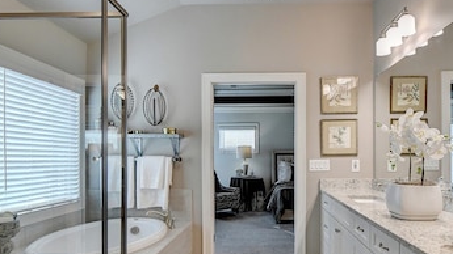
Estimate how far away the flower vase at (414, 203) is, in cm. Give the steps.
Endpoints: (385, 200), (443, 203)
Physical size ≈ 31.2 cm
Size in pixels = √((443 - 385)² + (203 - 200)²) = 58 px
Focal length ≈ 330 px
Depth = focal length × physical size / size in pixels = 330 × 31.2 / 58 = 177.5 cm
